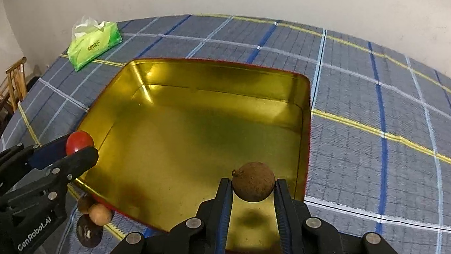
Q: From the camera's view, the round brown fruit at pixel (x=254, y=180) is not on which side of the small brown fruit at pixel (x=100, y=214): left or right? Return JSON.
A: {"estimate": "left"}
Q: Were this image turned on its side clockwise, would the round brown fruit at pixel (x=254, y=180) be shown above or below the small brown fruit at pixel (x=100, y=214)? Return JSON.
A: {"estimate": "below"}
